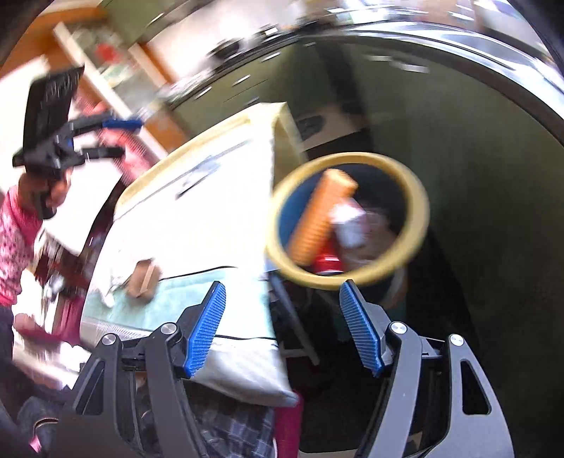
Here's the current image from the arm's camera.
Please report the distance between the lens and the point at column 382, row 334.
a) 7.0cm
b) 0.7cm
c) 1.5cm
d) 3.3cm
a)

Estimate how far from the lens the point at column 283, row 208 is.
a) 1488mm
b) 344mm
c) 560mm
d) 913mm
b)

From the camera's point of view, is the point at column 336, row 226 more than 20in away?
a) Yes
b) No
b)

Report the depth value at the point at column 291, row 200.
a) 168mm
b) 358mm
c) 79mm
b)

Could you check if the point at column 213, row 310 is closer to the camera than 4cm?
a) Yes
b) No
b)

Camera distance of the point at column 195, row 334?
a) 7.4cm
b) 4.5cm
a)

